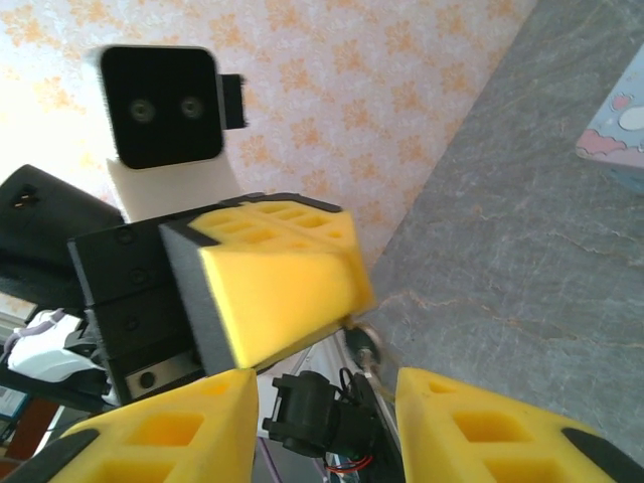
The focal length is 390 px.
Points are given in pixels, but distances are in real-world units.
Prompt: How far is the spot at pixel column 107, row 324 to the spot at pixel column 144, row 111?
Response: 3.0 inches

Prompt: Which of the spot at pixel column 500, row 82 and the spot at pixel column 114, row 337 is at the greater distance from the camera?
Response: The spot at pixel column 500, row 82

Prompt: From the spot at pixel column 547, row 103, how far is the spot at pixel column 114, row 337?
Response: 21.7 inches

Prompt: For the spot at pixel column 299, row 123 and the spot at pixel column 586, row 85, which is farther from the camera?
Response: The spot at pixel column 299, row 123

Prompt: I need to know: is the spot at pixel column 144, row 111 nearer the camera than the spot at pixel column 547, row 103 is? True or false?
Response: True

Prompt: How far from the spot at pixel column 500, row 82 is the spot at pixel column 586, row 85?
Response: 7.1 inches

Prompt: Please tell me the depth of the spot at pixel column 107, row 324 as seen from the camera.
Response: 5.3 inches

